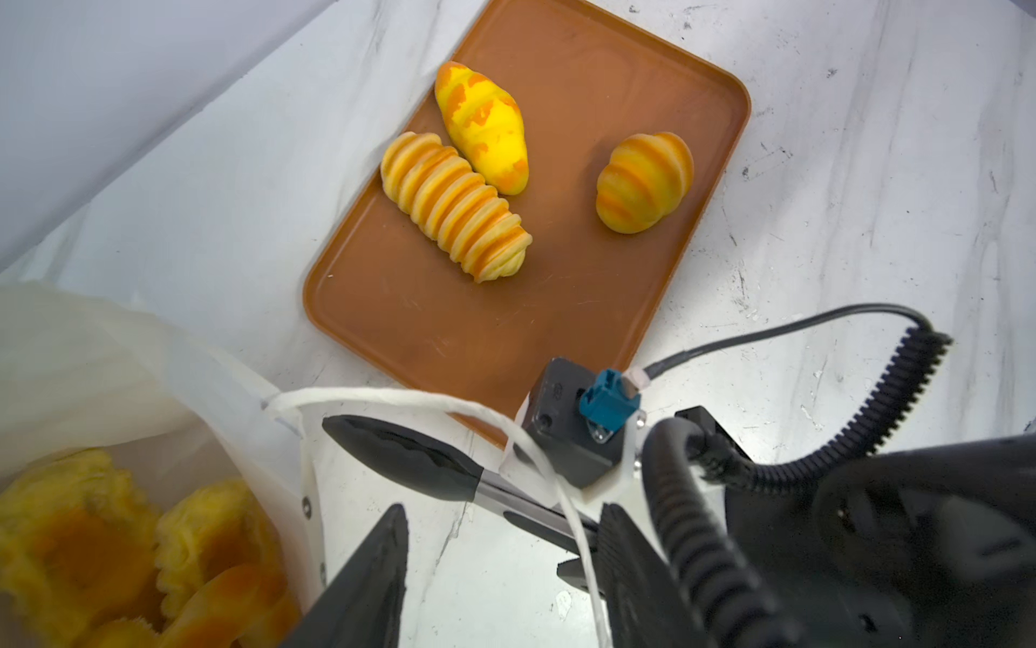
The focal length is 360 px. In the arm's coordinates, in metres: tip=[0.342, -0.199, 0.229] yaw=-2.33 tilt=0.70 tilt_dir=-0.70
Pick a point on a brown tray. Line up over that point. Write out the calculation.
Brown tray: pixel (448, 336)
Going straight down, the gripper lands at: (516, 449)
Error right in the picture ≈ -0.056 m
Error up in the picture ≈ 0.087 m
Picture right, in the arm's axes = (cos(yaw), sin(yaw)) = (cos(-2.33), sin(-2.33)) = (-0.688, -0.725)
Picture up, in the arm's axes = (-sin(yaw), cos(yaw)) = (0.725, -0.688)
Move = error right * picture right + error up * picture up = -0.056 * (-0.688, -0.725) + 0.087 * (0.725, -0.688) = (0.102, -0.019) m
Target = tip + move = (0.342, -0.199) + (0.102, -0.019) = (0.444, -0.218) m
Length of the move = sqrt(0.102^2 + (-0.019)^2) = 0.104 m
Lined up before moving (within 0.02 m)? 0.104 >= 0.02, so no
